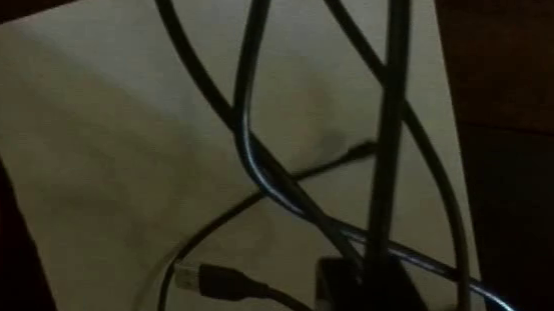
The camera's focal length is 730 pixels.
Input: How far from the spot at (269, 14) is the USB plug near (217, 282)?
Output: It's about 18.1cm.
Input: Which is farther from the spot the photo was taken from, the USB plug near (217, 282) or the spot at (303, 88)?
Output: It's the USB plug near (217, 282).
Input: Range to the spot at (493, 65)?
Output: Around 40.4cm.
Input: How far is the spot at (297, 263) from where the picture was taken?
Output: 46.4cm or so.
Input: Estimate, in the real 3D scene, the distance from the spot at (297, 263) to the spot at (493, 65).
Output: Roughly 16.6cm.
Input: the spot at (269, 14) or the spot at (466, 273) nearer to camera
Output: The spot at (269, 14), by the look of it.
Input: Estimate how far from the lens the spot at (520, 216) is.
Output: 44.9cm or so.
